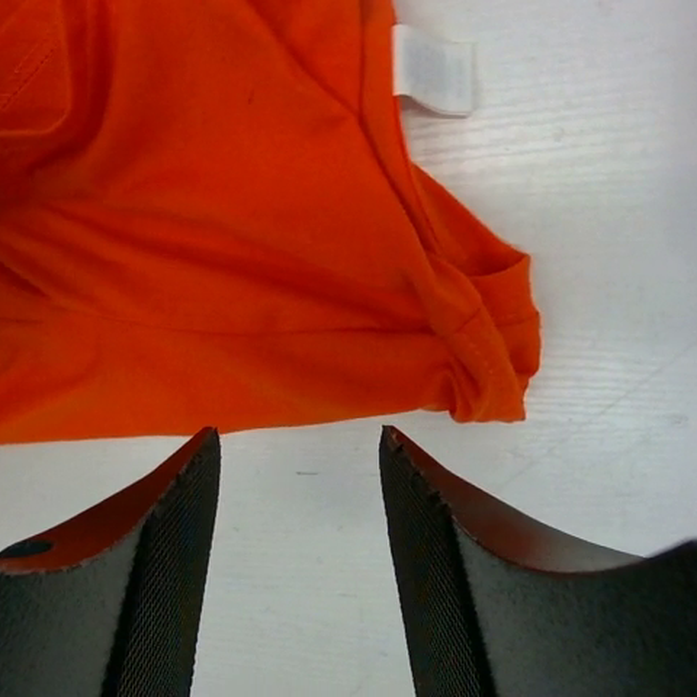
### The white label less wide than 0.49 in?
No

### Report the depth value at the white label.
The white label lies at roughly 8.2 in from the camera.

